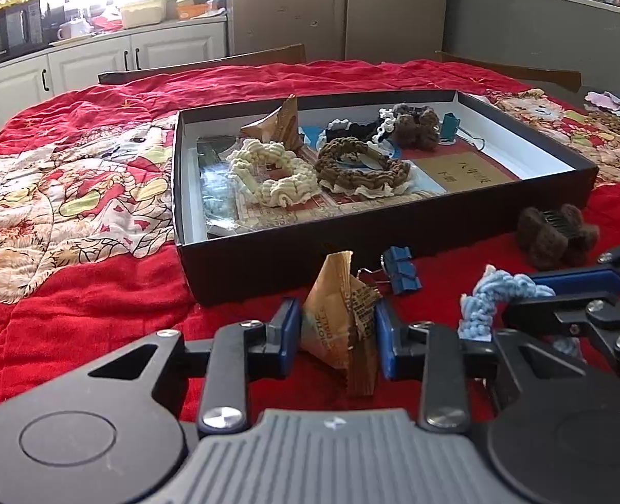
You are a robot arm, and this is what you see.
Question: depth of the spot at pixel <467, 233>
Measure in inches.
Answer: 9.1 in.

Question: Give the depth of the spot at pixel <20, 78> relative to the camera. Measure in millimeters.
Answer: 1355 mm.

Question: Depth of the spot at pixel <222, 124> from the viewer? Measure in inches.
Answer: 13.9 in.

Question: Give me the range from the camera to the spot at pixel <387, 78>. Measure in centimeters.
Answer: 58.7 cm.

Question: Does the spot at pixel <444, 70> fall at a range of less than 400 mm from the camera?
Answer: No.

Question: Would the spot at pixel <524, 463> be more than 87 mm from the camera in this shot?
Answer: No.

